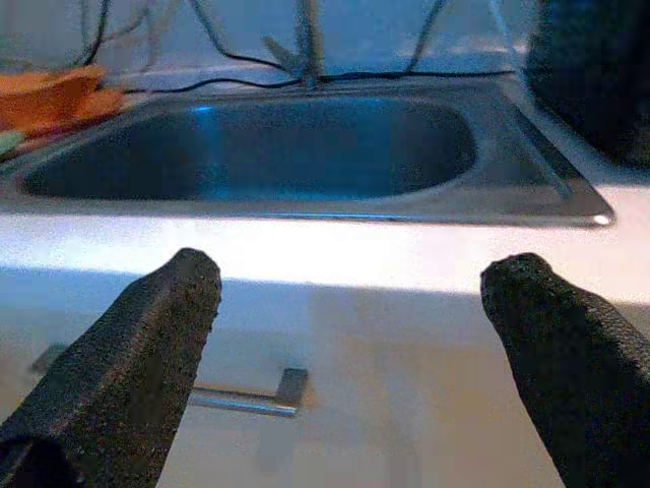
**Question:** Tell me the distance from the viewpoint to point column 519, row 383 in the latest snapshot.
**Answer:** about 8.9cm

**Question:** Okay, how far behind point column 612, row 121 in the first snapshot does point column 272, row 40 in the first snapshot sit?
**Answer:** about 34.7cm

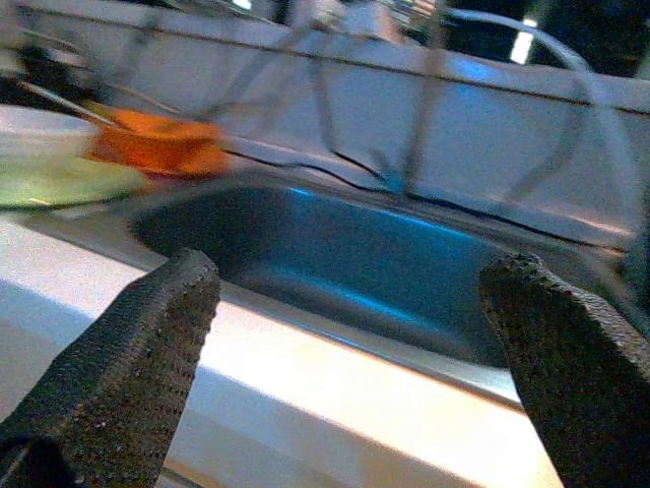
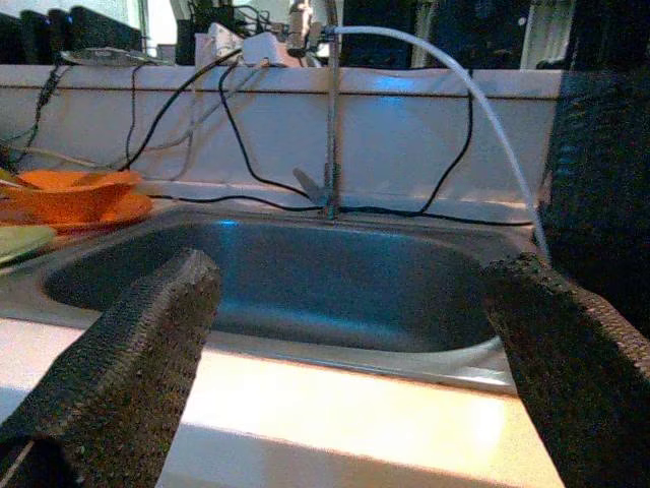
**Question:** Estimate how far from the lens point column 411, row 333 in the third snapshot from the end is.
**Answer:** about 20.1cm

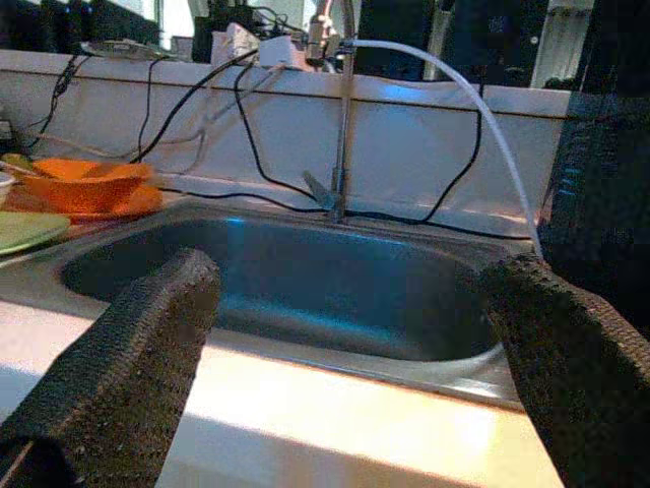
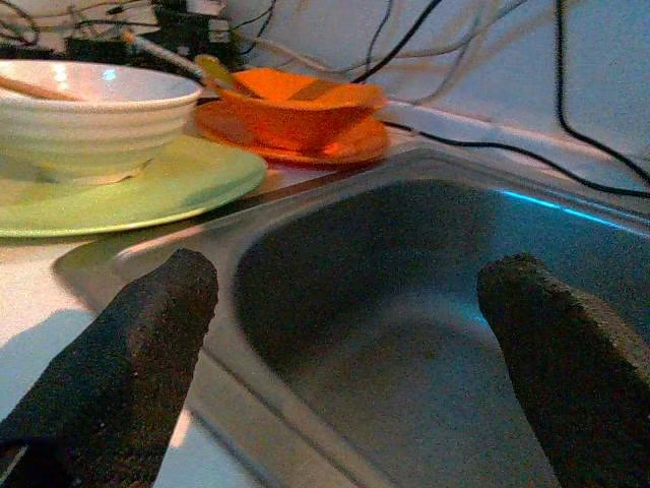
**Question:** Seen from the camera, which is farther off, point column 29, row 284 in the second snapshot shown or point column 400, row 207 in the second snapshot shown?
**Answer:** point column 400, row 207 in the second snapshot shown

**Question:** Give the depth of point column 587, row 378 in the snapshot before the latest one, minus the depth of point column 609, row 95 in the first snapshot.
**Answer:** -21.7cm

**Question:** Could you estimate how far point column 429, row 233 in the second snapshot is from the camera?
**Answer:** about 59.7cm

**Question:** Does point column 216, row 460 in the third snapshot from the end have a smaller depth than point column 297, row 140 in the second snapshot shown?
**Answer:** yes

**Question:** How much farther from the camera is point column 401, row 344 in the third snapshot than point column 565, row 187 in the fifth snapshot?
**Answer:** 17.5cm

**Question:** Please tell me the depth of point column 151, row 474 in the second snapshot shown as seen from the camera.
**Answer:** about 6.8cm

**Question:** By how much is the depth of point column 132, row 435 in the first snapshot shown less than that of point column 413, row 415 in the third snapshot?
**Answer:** 15.5cm

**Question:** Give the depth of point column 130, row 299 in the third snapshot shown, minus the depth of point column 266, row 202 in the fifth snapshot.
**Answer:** -23.5cm

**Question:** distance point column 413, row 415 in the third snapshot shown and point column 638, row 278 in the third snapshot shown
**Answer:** about 21.6cm

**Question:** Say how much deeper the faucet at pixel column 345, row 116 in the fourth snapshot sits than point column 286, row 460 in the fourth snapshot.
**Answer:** about 41.2cm

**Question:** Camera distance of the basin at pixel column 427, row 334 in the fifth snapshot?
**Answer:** about 45.1cm

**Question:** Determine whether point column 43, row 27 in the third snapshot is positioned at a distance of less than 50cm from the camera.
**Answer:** no

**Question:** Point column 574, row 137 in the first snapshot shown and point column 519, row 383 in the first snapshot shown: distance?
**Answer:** about 33.1cm

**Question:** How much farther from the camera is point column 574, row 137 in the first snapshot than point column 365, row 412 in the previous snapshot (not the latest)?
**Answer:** 11.2cm

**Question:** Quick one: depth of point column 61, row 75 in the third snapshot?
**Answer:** about 72.7cm

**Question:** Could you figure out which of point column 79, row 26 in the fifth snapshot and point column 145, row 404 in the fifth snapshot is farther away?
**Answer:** point column 79, row 26 in the fifth snapshot

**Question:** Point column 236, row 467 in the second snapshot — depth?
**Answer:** about 24.1cm

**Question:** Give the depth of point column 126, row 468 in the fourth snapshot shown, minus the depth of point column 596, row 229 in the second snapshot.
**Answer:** -54.4cm

